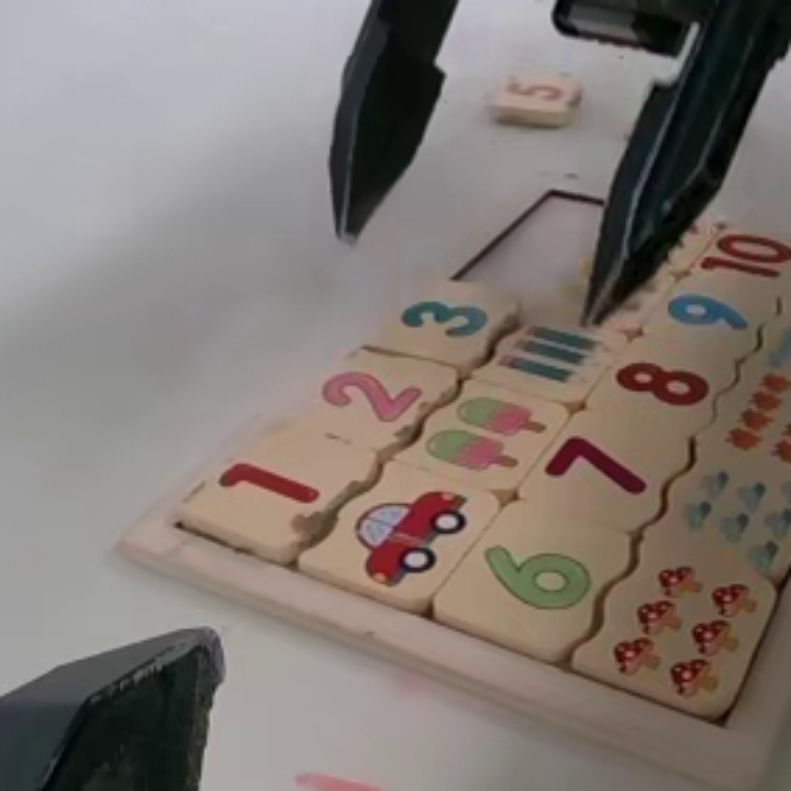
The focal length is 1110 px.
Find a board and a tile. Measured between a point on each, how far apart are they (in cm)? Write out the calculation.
Board: at (677, 672), depth ≈ 18.9 cm
Tile: at (529, 588), depth ≈ 20.5 cm
Gap across the image ≈ 2.8 cm
Depth gap = 20.5 − 18.9 = 1.6 cm
Distance = √(gap across the image² + depth gap²) = √(2.8² + 1.6²) = 3.2 cm
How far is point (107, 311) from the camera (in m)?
0.28
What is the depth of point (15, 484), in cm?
22.8
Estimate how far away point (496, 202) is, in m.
0.34
